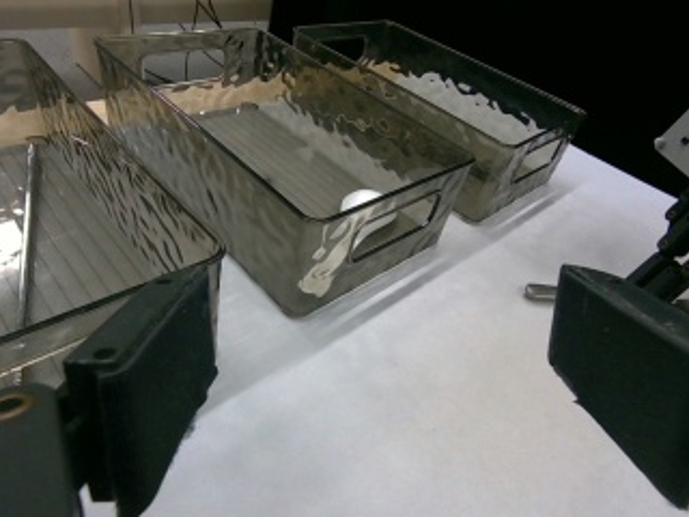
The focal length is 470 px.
How much deeper does the spot at pixel (x=619, y=270) sit in the image than the spot at pixel (x=519, y=378)?
A) 8.9 inches B) 4.3 inches
B)
Pick the farther one: the spot at pixel (x=244, y=311) or the spot at pixel (x=246, y=110).
A) the spot at pixel (x=246, y=110) B) the spot at pixel (x=244, y=311)
A)
Give me the depth of the spot at pixel (x=509, y=218).
A) 149.2 inches B) 71.5 inches C) 16.4 inches D) 34.3 inches
C)
For this image, determine the depth of the spot at pixel (x=388, y=474).
A) 2.0 inches B) 4.2 inches C) 1.0 inches D) 8.8 inches
D)
